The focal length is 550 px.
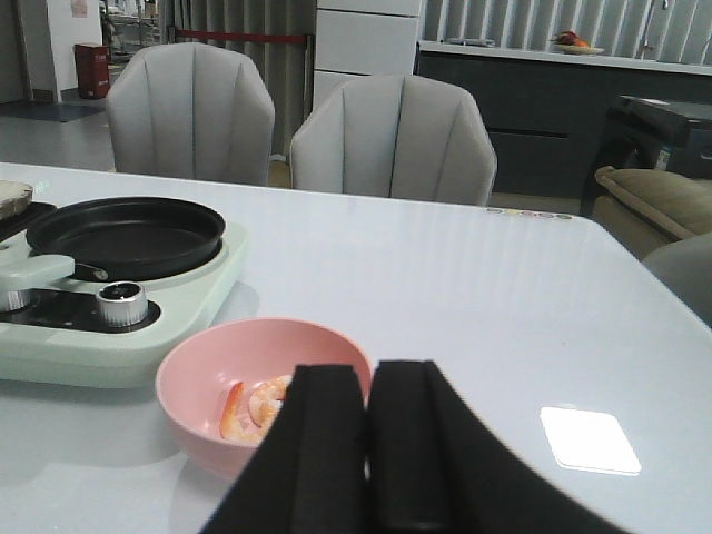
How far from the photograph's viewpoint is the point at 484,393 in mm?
439

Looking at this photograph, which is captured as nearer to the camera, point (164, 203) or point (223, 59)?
point (164, 203)

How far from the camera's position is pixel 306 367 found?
0.112m

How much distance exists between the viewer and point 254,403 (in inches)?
14.66

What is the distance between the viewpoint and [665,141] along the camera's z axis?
170.5 centimetres

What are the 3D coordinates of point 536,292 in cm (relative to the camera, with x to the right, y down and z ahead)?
(20.8, 4.3, 62.3)

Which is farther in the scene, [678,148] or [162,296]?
[678,148]

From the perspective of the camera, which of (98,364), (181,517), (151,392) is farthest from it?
(151,392)

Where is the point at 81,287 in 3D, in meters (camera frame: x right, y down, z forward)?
(-0.205, 0.025, 0.418)

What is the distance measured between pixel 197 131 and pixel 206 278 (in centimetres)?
142.0

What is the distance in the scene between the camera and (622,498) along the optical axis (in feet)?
1.150

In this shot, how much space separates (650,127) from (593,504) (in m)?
1.792

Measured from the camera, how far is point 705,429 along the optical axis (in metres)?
0.420

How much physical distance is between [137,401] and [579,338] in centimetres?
39.8

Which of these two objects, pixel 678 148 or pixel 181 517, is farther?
pixel 678 148

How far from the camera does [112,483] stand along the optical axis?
32.9 cm

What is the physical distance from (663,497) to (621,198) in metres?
1.326

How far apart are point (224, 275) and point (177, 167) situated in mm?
1404

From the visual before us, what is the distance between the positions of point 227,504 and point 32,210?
1.899ft

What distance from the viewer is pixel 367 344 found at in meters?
0.491

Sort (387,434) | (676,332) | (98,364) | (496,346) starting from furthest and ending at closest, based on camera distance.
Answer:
1. (676,332)
2. (496,346)
3. (98,364)
4. (387,434)

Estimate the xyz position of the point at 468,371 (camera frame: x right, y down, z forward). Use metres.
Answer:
(0.099, 0.099, 0.467)

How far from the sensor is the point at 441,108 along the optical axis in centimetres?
129.9
